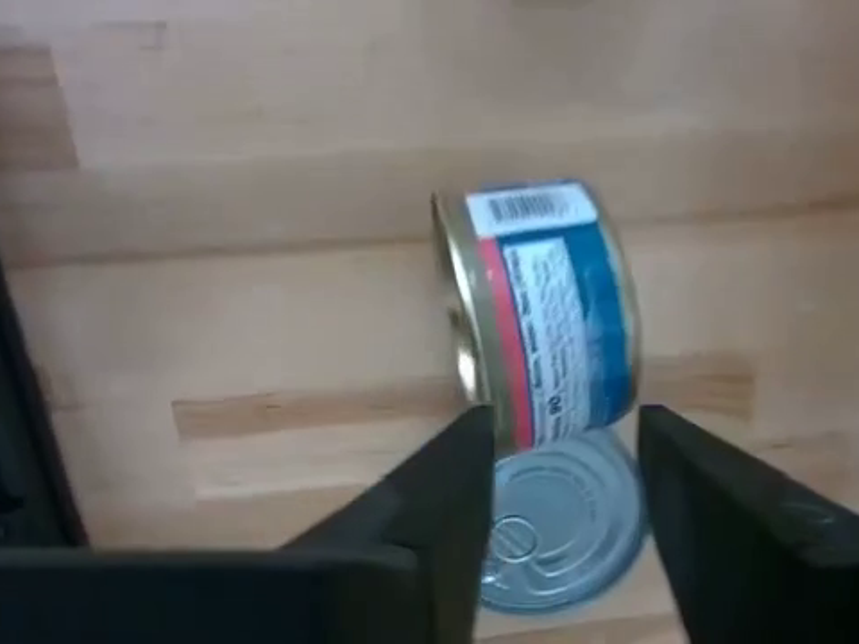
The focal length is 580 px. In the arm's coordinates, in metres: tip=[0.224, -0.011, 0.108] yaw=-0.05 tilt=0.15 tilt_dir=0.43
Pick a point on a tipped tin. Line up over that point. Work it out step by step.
Tipped tin: at (537, 331)
Going straight down, the gripper lands at: (541, 374)
Offset right in the picture: about -0.001 m
Offset up in the picture: about 0.010 m
Picture right, in the arm's axes = (cos(yaw), sin(yaw)) = (cos(-0.05), sin(-0.05)) = (0.999, -0.050)
Picture up, in the arm's axes = (-sin(yaw), cos(yaw)) = (0.050, 0.999)
Move = offset right * picture right + offset up * picture up = -0.001 * (0.999, -0.050) + 0.010 * (0.050, 0.999) = (0.000, 0.010) m
Goal = tip + move = (0.224, -0.011) + (0.000, 0.010) = (0.224, -0.001) m
Distance to move = sqrt(0.000^2 + 0.010^2) = 0.010 m
Lined up before the move (within 0.02 m)? 0.010 < 0.02, so yes
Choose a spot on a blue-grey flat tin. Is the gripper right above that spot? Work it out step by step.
Blue-grey flat tin: at (546, 521)
Going straight down, the gripper lands at: (541, 374)
Offset right in the picture: about 0.013 m
Offset up in the picture: about -0.083 m
Picture right, in the arm's axes = (cos(yaw), sin(yaw)) = (cos(-0.05), sin(-0.05)) = (0.999, -0.050)
Picture up, in the arm's axes = (-sin(yaw), cos(yaw)) = (0.050, 0.999)
Move = offset right * picture right + offset up * picture up = 0.013 * (0.999, -0.050) + (-0.083) * (0.050, 0.999) = (0.009, -0.084) m
Goal = tip + move = (0.224, -0.011) + (0.009, -0.084) = (0.233, -0.095) m
Distance to move = sqrt(0.009^2 + (-0.084)^2) = 0.084 m
Lined up (within 0.02 m)? 0.084 >= 0.02, so no
